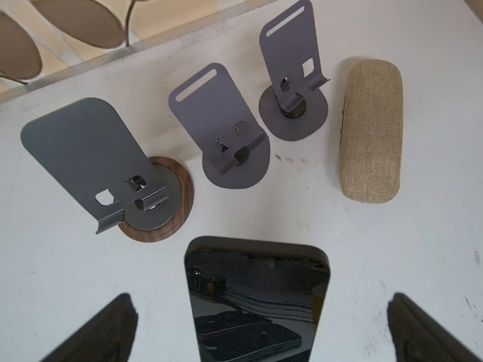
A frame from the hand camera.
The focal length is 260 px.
> to point at the dark phone seen at (236,346) how must the gripper move in left right and up down
Measure in cm. Leave out the unit. Count right and down as positive.
-1.5, +7.9
> how far do I still have to push forward to be even with the dark phone seen at (236,346)
Measure in cm. Leave out the unit.
3.3
